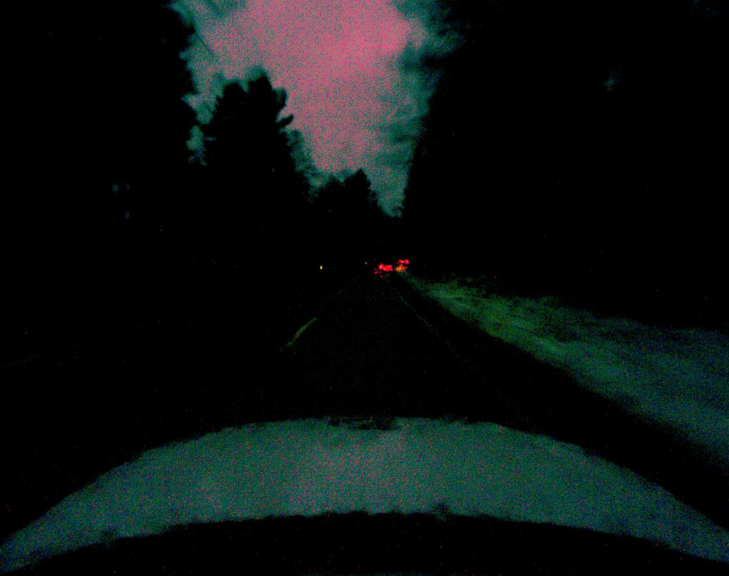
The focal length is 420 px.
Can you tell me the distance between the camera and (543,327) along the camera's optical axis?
9.52 meters

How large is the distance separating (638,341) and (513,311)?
5.03 meters

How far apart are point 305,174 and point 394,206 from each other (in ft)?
47.3

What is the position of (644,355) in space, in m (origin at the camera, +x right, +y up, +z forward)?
(4.32, -1.00, 6.57)

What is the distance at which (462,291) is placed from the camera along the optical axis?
764 inches

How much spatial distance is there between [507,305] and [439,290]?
24.4ft

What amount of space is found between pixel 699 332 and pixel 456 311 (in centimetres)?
589

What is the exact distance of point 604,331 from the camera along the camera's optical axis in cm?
827

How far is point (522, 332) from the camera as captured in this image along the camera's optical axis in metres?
8.19

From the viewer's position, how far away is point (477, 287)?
19148 mm

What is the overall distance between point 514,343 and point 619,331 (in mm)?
2434

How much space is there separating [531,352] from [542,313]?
4778 mm

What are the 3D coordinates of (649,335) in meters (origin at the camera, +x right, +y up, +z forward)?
(5.06, -0.81, 7.54)

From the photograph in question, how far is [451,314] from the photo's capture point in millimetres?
11502

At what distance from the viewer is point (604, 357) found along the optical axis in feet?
21.7

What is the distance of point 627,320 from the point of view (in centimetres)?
875

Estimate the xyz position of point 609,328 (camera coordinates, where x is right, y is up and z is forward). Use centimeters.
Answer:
(498, -78, 859)

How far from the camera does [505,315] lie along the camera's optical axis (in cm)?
1176
